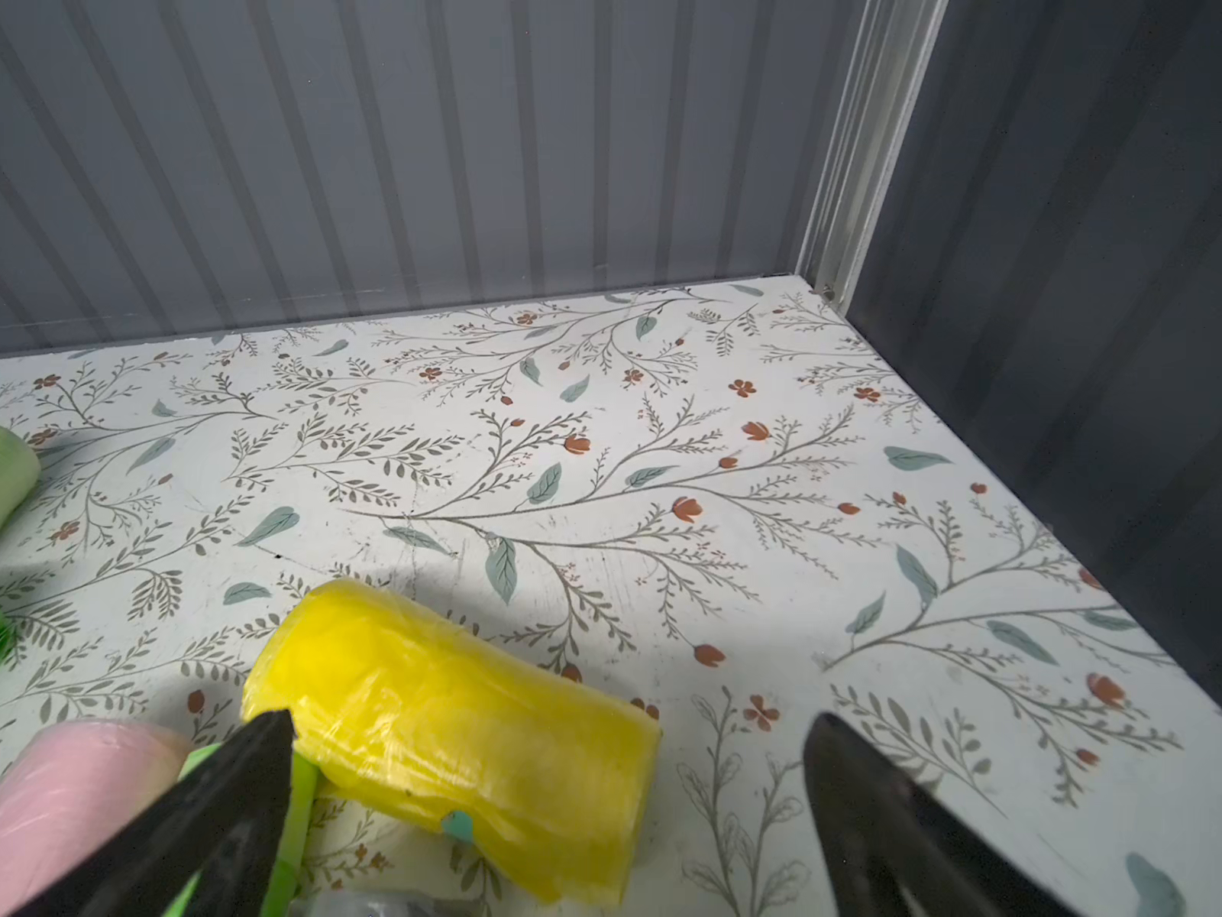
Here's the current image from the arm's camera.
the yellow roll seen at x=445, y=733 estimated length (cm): 13.1
